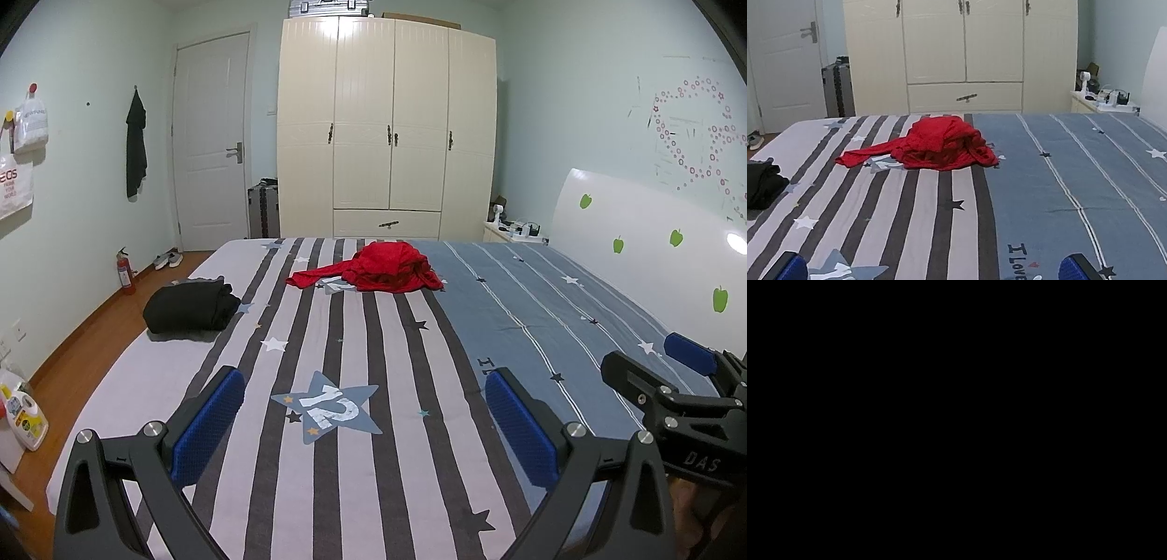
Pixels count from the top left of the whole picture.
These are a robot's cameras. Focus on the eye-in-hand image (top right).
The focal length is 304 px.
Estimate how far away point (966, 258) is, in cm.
58.2
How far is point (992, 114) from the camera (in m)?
1.371
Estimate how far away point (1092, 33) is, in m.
1.997
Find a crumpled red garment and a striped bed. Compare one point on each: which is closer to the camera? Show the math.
Crumpled red garment: at (931, 143), depth ≈ 90.5 cm
Striped bed: at (1101, 200), depth ≈ 72.6 cm
Comparison: 72.6 < 90.5
Answer: striped bed
